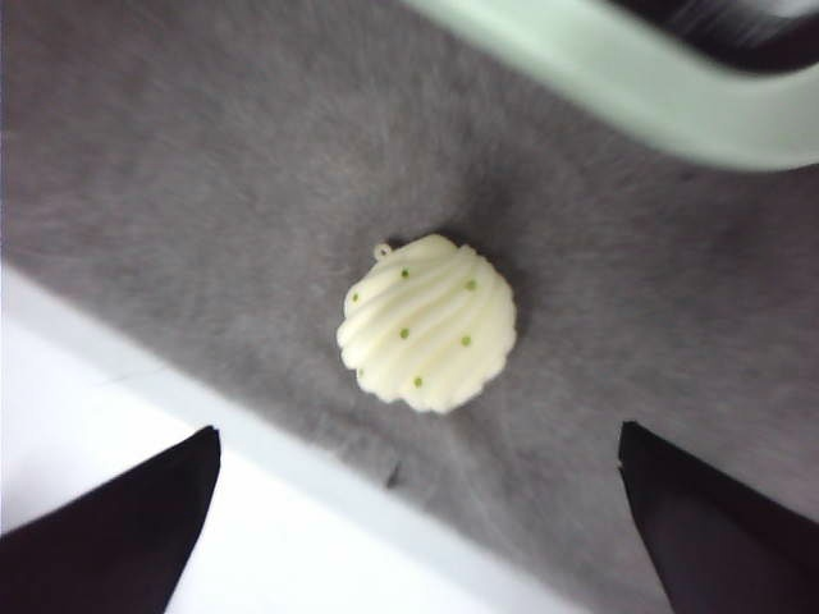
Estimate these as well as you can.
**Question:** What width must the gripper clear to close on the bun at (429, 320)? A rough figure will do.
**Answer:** It's about 5 cm across.

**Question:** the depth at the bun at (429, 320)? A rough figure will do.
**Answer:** Its depth is about 17 cm.

